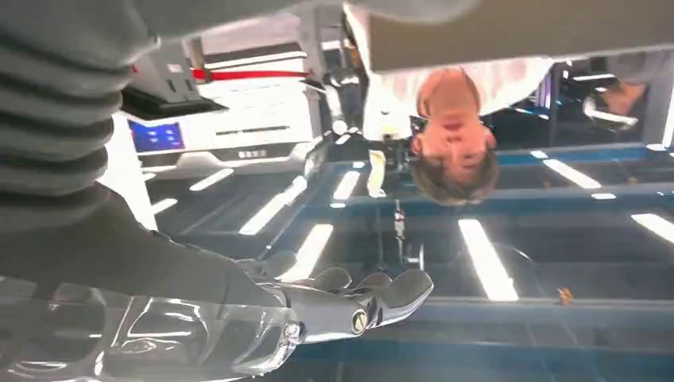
[request] Would you say the spot at pixel (188, 92) or the spot at pixel (395, 36) is farther from the camera?
[reply] the spot at pixel (188, 92)
[request] please estimate depth for the spot at pixel (397, 59)
[reply] 28 cm
[request] How far do you reckon the spot at pixel (410, 126) is from the spot at pixel (188, 92)?
[reply] 132 cm
[request] Judging by depth only, is the spot at pixel (631, 311) nearer to the viewer than the spot at pixel (555, 37)?
[reply] nope
[request] Tell me the distance from the viewpoint to the spot at pixel (410, 126).
[reply] 216 cm
